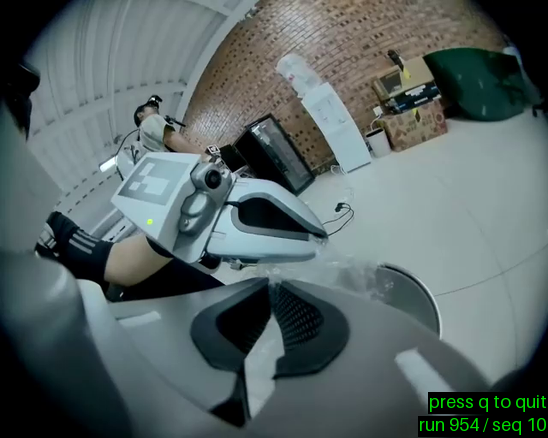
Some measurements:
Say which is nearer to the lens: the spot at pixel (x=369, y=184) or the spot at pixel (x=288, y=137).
The spot at pixel (x=369, y=184).

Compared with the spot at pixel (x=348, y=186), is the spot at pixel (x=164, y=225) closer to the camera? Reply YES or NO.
YES.

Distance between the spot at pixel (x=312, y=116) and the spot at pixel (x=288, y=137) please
About 54 centimeters.

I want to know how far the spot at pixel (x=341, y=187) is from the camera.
About 108 centimeters.

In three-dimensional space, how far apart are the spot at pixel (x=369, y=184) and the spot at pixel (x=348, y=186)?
About 19 centimeters.

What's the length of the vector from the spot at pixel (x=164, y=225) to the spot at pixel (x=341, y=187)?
About 123 centimeters.

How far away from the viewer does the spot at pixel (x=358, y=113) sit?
About 107 centimeters.

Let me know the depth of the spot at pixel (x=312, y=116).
About 100 centimeters.

